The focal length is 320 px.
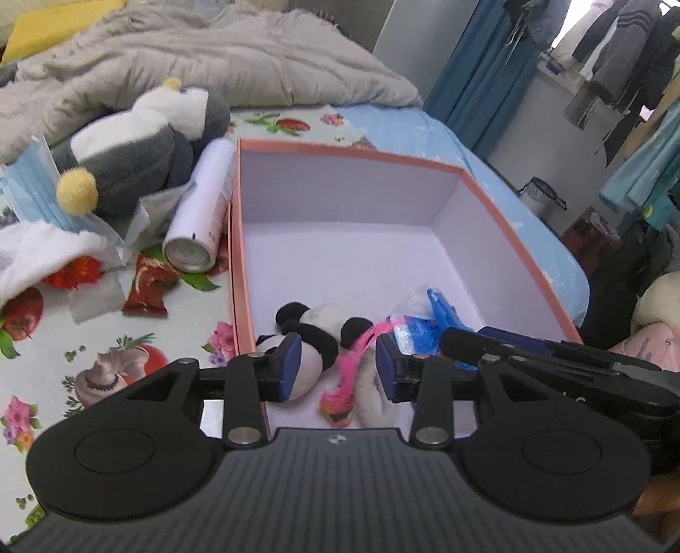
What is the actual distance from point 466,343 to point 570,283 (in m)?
0.568

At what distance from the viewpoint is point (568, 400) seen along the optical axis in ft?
0.197

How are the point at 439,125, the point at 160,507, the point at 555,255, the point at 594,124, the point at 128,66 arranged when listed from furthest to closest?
the point at 594,124, the point at 439,125, the point at 555,255, the point at 128,66, the point at 160,507

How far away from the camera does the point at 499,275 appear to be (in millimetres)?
358

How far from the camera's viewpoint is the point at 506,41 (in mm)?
1370

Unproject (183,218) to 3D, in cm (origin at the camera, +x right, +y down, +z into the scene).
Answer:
(-16.0, -5.1, 29.7)

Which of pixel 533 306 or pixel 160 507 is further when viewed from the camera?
pixel 533 306

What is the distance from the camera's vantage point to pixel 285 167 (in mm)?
334

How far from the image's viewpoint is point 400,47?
163.0cm

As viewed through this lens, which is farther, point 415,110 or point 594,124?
point 594,124

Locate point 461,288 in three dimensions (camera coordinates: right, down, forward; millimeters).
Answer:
(168, 28, 418)

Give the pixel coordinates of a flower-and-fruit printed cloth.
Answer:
(64, 340)

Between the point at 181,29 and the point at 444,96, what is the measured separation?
2.027 meters

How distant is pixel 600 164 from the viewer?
1.445 metres

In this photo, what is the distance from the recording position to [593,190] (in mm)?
1552

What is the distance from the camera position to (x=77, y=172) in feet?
0.723

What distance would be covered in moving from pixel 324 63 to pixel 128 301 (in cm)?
73.1

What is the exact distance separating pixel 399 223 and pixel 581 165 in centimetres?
196.6
